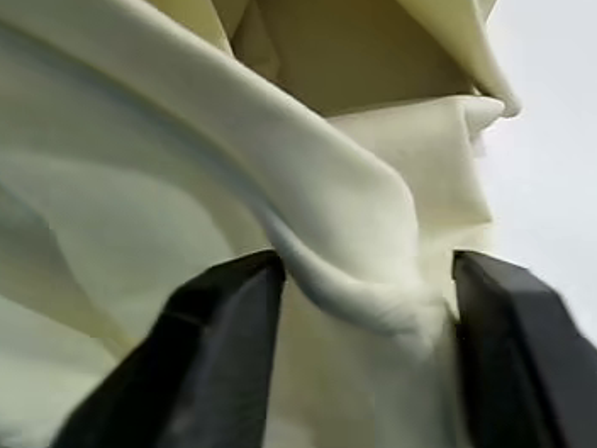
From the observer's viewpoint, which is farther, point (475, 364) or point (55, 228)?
point (55, 228)

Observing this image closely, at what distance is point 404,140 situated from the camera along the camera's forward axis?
0.127m

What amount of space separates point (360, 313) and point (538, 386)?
1.28 inches

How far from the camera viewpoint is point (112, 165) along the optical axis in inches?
4.13

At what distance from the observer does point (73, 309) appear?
12.9cm

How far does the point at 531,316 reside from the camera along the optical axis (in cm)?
6.5

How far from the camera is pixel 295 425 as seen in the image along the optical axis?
4.14 inches

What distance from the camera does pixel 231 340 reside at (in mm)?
73

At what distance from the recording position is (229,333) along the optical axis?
0.237ft

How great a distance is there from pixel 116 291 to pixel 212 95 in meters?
0.052

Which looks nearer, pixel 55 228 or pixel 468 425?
pixel 468 425

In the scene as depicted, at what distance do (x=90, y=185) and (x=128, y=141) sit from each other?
0.046ft

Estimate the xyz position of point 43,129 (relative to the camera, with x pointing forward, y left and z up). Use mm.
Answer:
(104, 47, 17)

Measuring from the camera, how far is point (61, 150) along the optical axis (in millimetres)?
106

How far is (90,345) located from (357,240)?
0.072 meters

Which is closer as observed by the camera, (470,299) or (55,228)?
(470,299)

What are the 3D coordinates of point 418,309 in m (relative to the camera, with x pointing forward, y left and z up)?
(0.082, -0.020, -0.014)

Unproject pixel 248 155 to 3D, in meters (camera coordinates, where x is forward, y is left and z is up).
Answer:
(0.092, 0.008, 0.012)

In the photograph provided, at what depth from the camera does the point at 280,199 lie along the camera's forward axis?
0.091 meters

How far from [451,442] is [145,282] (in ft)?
0.229
